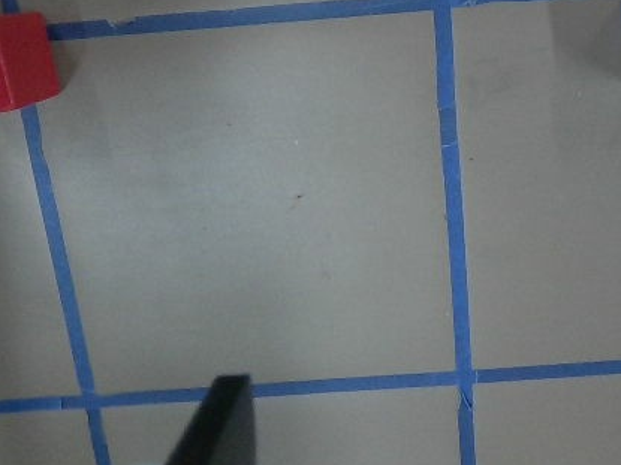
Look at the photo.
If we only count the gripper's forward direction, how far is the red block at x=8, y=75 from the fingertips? 20.1cm forward.
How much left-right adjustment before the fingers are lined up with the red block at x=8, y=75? For the red block at x=8, y=75: 21.6cm to the left.
